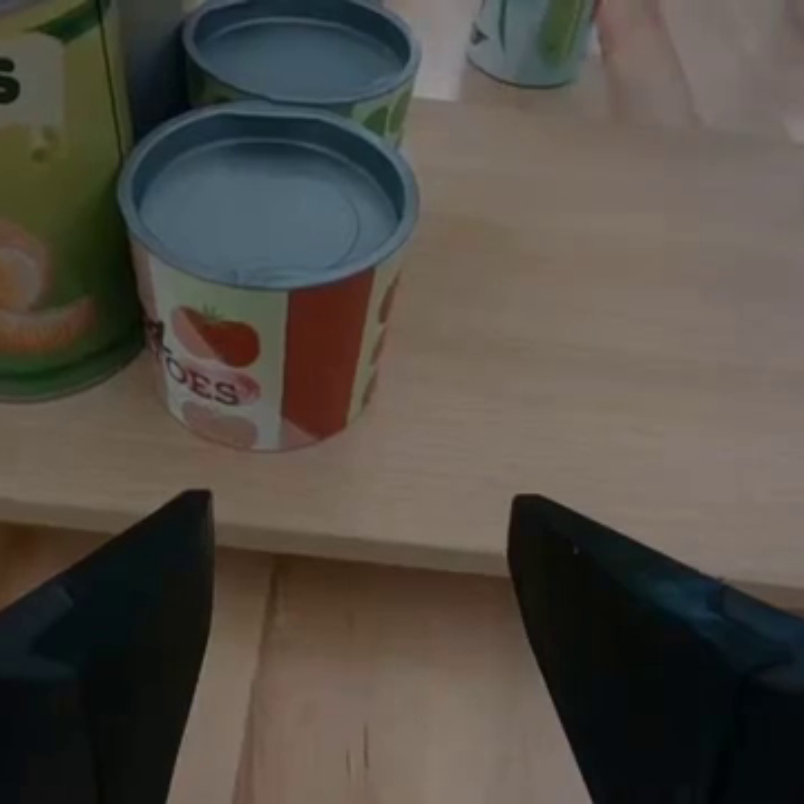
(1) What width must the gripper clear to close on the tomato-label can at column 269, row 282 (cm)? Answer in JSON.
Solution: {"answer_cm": 5.9}
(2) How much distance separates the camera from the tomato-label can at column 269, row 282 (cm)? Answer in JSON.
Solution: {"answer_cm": 14.6}
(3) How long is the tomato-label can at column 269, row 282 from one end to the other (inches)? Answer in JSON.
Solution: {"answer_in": 3.4}
